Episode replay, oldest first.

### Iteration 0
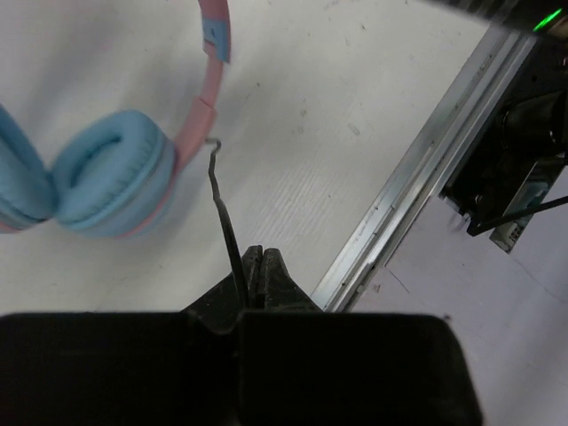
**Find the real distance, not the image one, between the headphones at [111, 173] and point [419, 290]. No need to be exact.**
Approx. 31 centimetres

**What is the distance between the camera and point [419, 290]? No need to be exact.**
Approx. 36 centimetres

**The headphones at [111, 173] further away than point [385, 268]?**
No

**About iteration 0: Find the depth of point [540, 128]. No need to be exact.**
Approx. 31 centimetres


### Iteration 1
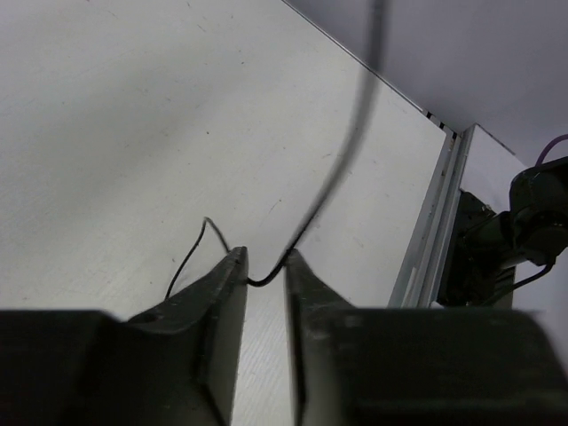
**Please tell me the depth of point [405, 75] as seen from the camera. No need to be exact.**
Approx. 61 centimetres

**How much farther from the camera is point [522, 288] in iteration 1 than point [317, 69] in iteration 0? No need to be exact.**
15 centimetres

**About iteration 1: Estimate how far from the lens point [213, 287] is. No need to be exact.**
Approx. 11 centimetres

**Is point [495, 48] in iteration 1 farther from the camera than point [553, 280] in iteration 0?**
Yes

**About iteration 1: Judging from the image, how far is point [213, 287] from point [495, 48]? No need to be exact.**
Approx. 62 centimetres

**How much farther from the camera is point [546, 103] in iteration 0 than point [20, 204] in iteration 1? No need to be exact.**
5 centimetres

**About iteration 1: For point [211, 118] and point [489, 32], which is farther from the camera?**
Point [489, 32]

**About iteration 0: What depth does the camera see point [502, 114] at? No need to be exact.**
Approx. 35 centimetres

